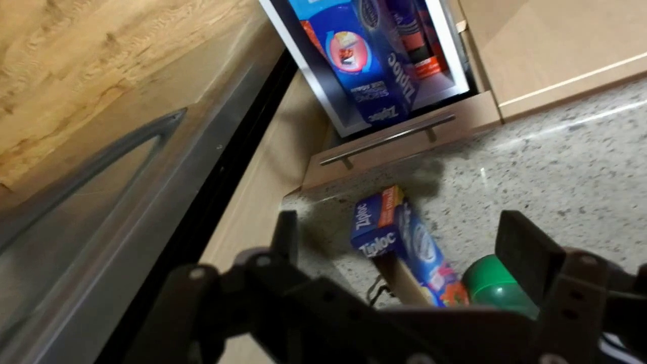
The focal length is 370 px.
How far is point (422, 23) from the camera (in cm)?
63.2
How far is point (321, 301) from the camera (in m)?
0.089
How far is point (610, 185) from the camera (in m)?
0.411
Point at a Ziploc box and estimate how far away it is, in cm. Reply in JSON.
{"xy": [349, 26], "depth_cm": 52.9}
